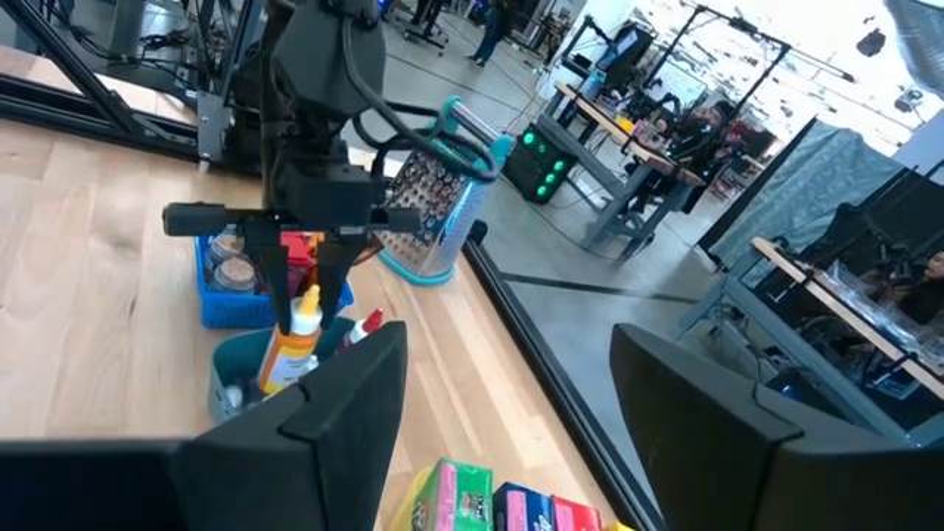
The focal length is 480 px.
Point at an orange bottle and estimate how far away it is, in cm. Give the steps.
Pixel: (283, 368)
Edge pixels: (272, 333), (314, 348)
Size in pixels = sqrt((314 - 272)^2 + (348 - 333)^2) = 45 px
Real size ≈ 3.4 cm
Distance = focal length * real size / size in pixels = 480 * 3.4 / 45 = 36.3 cm
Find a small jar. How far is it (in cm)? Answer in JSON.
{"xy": [233, 275], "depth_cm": 46.2}
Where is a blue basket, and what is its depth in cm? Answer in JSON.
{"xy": [230, 310], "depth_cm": 46.2}
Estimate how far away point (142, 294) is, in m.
0.466
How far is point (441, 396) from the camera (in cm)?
56.4
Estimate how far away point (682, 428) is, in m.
0.078
